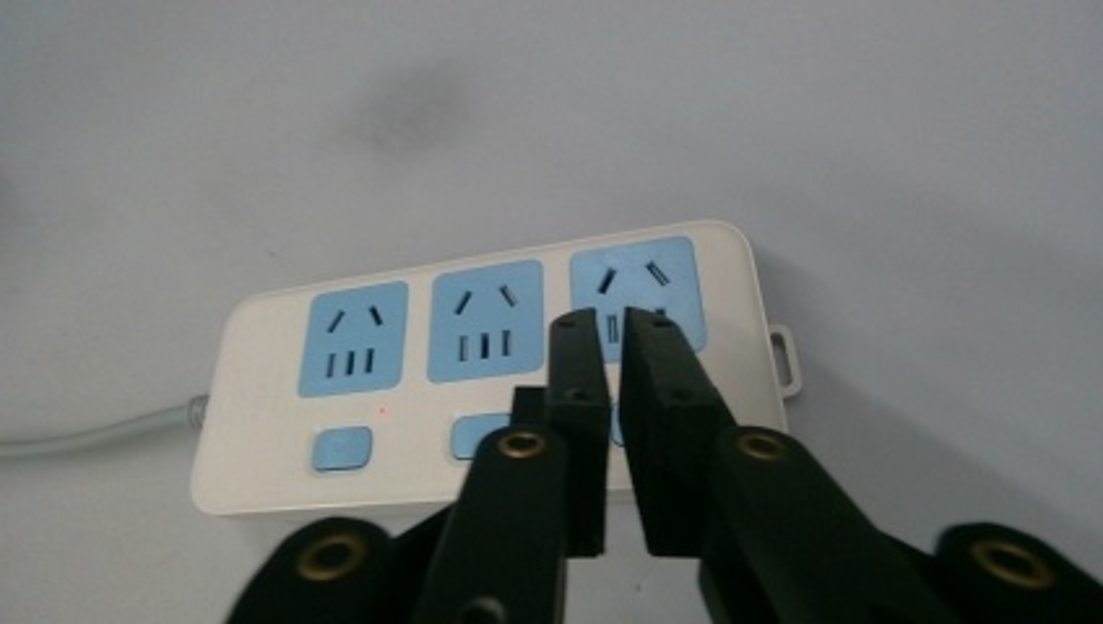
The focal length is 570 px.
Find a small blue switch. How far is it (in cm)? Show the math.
Pixel: (344, 451)
Edges: (342, 427), (342, 469)
Apparent span = 469 - 427 = 42 px
Real span ≈ 1.1 cm
Depth = focal length * real span / apparent span = 570 * 1.1 / 42 = 14.9 cm
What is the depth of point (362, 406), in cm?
15.9
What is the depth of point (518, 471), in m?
0.063
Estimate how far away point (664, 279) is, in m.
0.152
